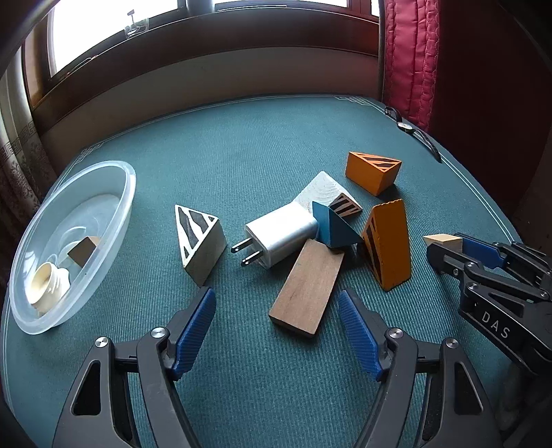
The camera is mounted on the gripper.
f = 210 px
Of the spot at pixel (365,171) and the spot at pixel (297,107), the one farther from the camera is the spot at pixel (297,107).
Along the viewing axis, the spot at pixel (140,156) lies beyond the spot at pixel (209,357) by 0.15 meters.
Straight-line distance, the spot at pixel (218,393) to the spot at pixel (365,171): 0.21 meters.
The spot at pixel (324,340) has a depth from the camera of 0.11 meters.
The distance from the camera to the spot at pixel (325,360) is 0.10 meters.
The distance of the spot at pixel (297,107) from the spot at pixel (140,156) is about 0.28 meters.
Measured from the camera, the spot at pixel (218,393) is 0.09 meters away.
